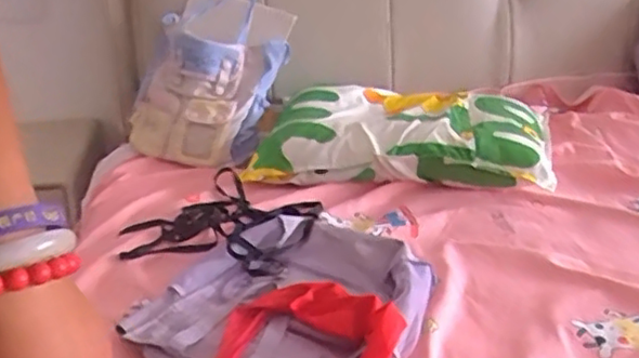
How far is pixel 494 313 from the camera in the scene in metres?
0.98

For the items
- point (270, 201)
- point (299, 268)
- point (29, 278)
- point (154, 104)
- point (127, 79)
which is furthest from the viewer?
point (127, 79)

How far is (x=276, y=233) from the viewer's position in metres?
1.09

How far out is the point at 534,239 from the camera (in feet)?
3.69

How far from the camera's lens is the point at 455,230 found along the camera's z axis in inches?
46.08

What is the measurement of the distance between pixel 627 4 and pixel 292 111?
2.397 feet

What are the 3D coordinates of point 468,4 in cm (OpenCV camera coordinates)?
(33.6, -39.3, 154.4)

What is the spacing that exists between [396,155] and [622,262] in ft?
1.34

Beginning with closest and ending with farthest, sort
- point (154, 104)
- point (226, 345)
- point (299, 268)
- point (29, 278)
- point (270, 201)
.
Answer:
1. point (29, 278)
2. point (226, 345)
3. point (299, 268)
4. point (270, 201)
5. point (154, 104)

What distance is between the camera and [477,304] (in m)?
1.00

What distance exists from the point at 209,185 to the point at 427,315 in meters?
0.50

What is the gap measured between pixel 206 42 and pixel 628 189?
83.0 cm

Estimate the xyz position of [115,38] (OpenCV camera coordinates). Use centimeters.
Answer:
(-44.2, -30.5, 149.4)

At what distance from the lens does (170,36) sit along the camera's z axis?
4.478 feet

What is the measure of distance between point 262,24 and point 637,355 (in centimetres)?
88.4

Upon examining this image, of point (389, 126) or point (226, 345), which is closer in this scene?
point (226, 345)

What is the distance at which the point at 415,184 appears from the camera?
124.8 cm

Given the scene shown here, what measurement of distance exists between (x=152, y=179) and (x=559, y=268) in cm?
74.4

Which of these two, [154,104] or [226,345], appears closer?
[226,345]

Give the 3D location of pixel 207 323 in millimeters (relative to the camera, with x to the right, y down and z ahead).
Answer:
(-149, 193, 919)

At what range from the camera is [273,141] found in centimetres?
131.5

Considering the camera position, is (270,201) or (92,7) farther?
(92,7)

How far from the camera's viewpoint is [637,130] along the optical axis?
1.31 meters
